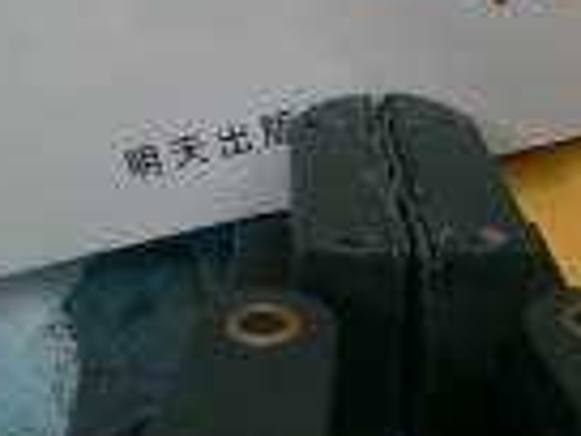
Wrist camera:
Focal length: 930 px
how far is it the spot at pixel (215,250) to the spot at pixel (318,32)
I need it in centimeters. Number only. 3.2
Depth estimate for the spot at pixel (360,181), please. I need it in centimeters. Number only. 8.0
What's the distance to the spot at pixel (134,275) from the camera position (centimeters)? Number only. 11.8
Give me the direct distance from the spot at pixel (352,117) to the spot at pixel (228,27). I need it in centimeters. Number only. 2.1
